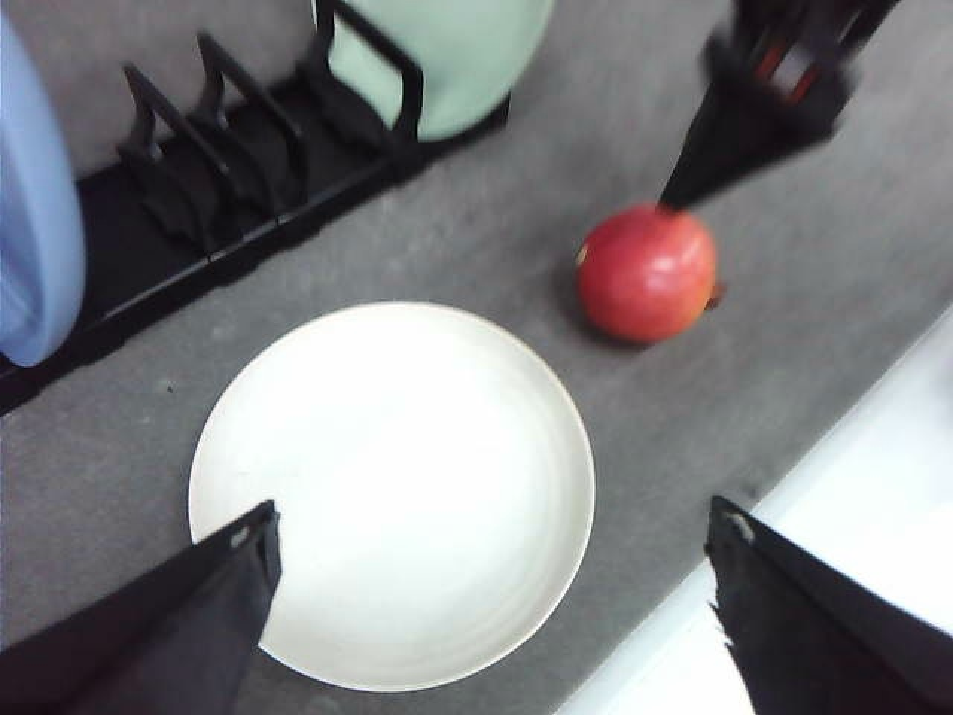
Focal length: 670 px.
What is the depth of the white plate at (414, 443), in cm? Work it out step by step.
Physical size ~ 20.4 cm
Edges: (295, 331), (501, 657)
Size in the image = sqrt((501 - 295)**2 + (657 - 331)**2) = 386 px
Distance = focal length * physical size / size in the image = 670 * 20.4 / 386 = 35.4 cm
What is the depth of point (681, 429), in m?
0.409
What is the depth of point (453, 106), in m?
0.454
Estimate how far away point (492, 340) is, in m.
0.400
